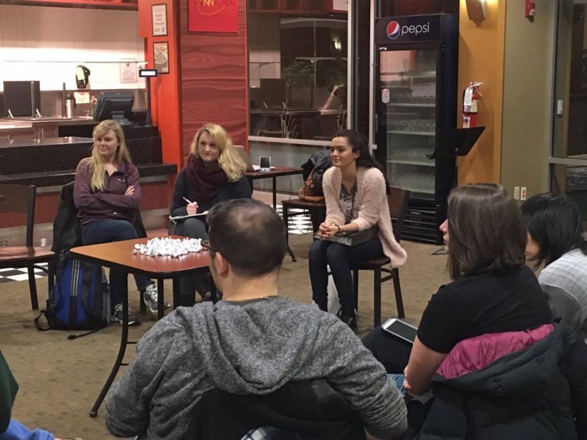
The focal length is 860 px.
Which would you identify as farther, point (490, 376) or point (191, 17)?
point (191, 17)

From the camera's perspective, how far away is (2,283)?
20.5ft

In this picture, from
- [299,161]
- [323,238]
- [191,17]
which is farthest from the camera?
[299,161]

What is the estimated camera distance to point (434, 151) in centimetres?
755

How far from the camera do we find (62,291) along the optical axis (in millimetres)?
4973

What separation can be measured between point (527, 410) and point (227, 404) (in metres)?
0.84

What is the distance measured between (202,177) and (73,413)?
1.86m

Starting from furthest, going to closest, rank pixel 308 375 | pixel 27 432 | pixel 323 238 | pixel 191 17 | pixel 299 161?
pixel 299 161
pixel 191 17
pixel 323 238
pixel 27 432
pixel 308 375

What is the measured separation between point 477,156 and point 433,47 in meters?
1.02

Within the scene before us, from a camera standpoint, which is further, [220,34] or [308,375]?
[220,34]

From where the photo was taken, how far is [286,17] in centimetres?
1070

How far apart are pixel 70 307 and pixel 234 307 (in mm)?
3466

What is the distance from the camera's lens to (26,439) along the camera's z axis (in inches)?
76.7

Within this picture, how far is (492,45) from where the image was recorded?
7281 millimetres

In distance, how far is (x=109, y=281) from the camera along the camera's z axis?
17.2 ft

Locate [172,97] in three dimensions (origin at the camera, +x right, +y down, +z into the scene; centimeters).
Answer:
(-111, -113, 792)

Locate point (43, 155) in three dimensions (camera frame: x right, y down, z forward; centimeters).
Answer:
(-208, -54, 715)

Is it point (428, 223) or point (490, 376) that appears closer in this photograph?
point (490, 376)

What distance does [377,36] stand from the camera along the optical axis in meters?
7.88

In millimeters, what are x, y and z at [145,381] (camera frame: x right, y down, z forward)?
(-294, 319, 1707)

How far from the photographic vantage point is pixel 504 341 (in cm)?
216

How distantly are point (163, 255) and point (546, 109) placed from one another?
4.96m

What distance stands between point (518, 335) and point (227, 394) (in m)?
0.87
